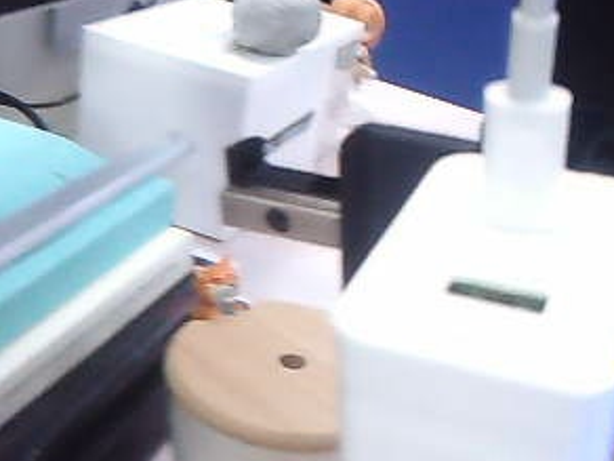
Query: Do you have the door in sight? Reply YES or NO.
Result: NO
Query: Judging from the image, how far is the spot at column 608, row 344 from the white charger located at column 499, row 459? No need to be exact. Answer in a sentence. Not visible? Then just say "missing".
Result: The white charger located at column 499, row 459 lies at a distance from the spot at column 608, row 344 of about 17 mm.
